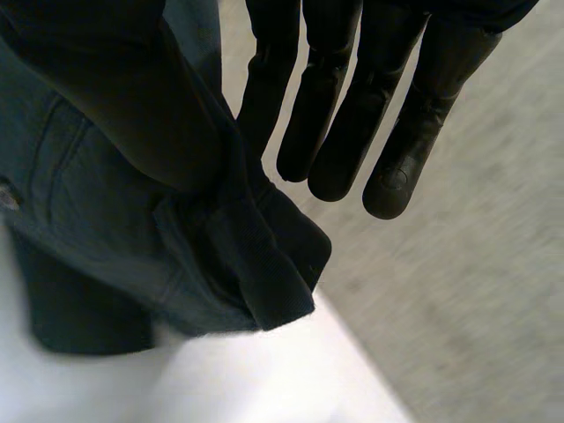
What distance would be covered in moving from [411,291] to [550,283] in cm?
21.0

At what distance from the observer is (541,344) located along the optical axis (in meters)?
0.542

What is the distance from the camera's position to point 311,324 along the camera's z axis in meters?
0.606

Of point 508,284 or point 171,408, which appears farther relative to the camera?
point 508,284

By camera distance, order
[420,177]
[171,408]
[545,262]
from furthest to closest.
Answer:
[420,177], [545,262], [171,408]

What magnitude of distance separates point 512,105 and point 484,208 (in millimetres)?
178

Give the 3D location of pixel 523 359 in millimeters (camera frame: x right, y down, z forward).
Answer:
(392, 243, 553)

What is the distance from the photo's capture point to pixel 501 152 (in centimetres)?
58.1

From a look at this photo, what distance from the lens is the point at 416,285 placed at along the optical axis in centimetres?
63.8

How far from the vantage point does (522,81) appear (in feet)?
1.871

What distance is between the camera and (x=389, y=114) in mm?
675

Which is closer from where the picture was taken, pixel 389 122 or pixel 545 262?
pixel 545 262

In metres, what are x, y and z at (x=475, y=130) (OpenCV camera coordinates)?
(0.343, -0.136, 0.602)

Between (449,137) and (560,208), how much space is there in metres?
0.203

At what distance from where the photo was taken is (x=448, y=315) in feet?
2.000

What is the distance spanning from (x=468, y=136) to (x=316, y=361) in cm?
46.3

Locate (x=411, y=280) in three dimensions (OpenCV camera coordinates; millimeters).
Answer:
(247, 134, 642)

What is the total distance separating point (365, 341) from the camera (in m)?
0.679

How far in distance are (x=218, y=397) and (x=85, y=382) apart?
5.41 inches

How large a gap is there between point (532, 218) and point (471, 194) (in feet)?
0.318

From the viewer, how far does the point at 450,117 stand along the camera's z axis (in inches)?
24.46

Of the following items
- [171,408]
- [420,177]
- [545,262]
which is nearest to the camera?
[171,408]
